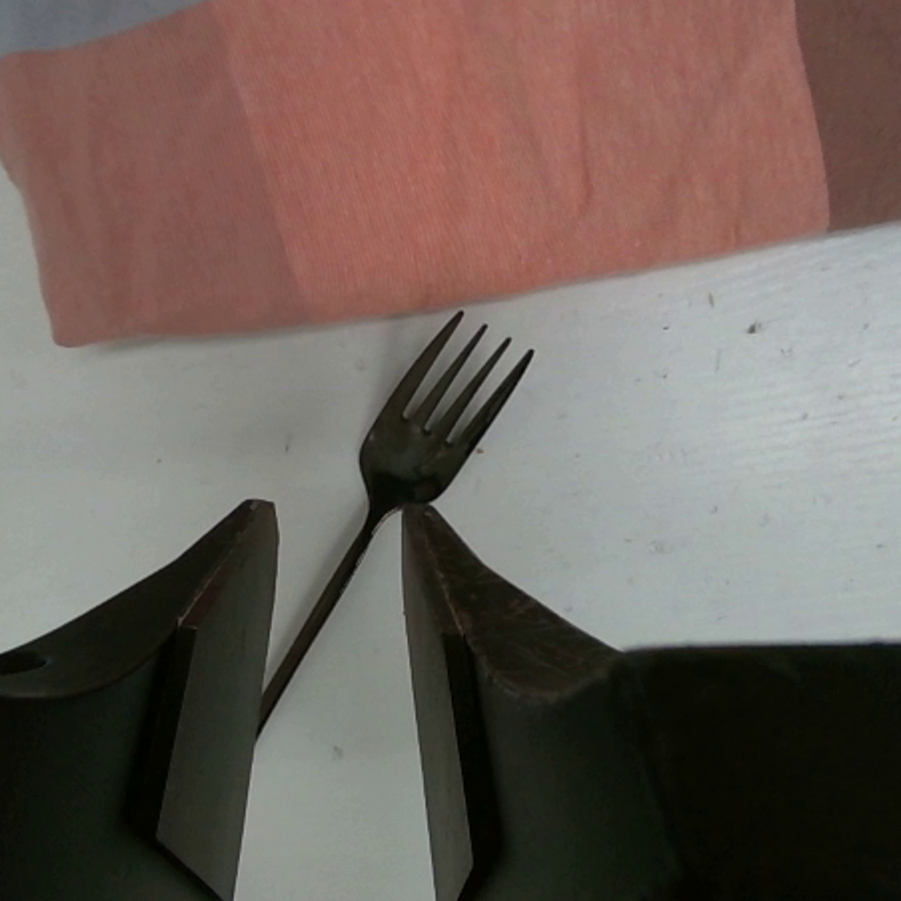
The forward distance from the fingertips along the approach axis to the dark fork seen at x=408, y=460 is 3.3 cm.
The left/right displacement of the dark fork seen at x=408, y=460 relative to the tool tip is 1.7 cm to the right.
Depth-wise, along the approach, the cloth seen at x=252, y=136 lies in front of the fingers by 7.0 cm.
Taken left-right from the claw, the cloth seen at x=252, y=136 is located 1.7 cm to the left.
